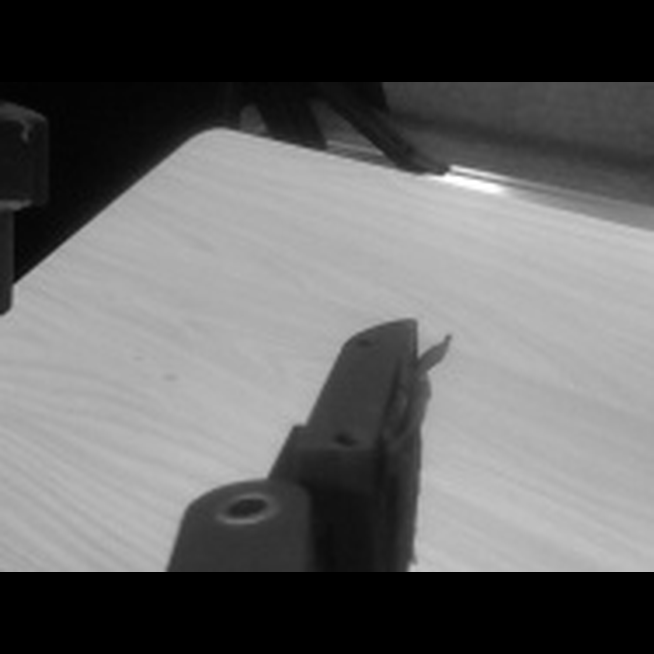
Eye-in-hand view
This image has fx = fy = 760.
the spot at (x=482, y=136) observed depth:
158.6 centimetres.
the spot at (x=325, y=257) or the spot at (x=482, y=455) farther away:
The spot at (x=325, y=257).
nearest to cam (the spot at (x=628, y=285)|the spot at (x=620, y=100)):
The spot at (x=628, y=285).
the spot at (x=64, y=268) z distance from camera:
58.2 centimetres.
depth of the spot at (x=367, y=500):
7.0 centimetres.
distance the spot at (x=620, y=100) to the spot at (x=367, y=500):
162.6 centimetres.
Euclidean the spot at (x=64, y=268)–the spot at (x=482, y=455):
35.7 centimetres.
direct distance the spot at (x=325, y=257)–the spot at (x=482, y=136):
119.8 centimetres.
